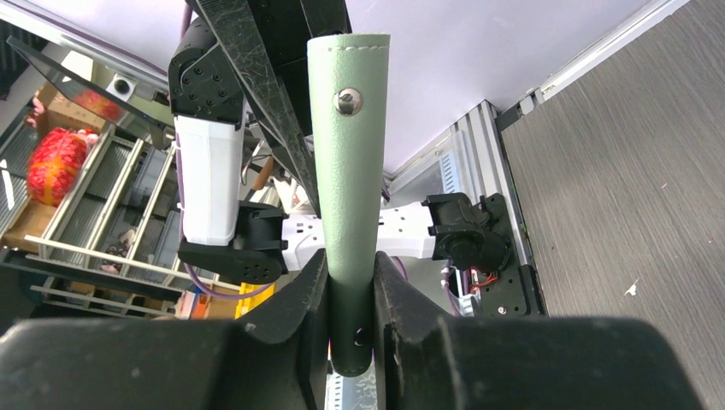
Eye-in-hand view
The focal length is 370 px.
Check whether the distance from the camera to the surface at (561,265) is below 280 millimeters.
No
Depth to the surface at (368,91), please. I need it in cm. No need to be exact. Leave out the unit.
9
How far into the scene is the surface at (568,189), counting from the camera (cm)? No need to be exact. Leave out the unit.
50
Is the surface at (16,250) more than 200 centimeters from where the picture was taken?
Yes
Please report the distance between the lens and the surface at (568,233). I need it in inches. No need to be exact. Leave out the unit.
19
